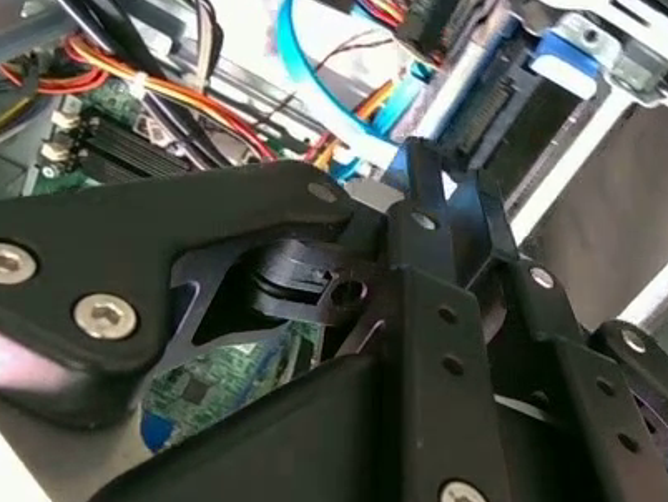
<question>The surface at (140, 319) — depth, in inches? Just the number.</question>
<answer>3</answer>
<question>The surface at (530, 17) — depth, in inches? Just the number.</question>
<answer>7</answer>
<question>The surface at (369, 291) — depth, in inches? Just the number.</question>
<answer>4</answer>
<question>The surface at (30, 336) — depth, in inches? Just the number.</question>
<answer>3</answer>
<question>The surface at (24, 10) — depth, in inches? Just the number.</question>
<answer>11</answer>
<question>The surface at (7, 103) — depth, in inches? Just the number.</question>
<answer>14</answer>
